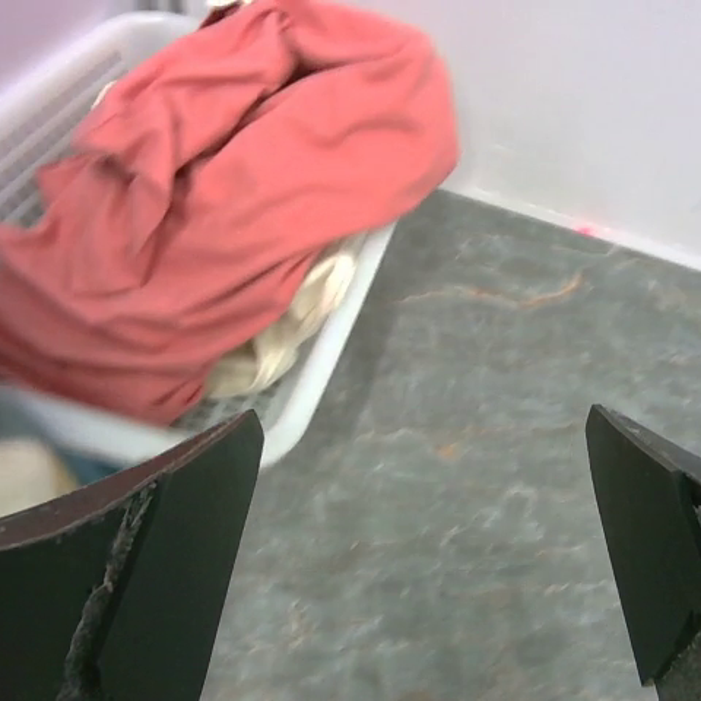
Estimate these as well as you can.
Estimate how far the cloth @ (289,127) sits to the left or right of the gripper tips.
Answer: 76 mm to the left
How far ahead of your fingertips is the cloth @ (289,127), counting only the way the gripper faces?
Answer: 219 mm
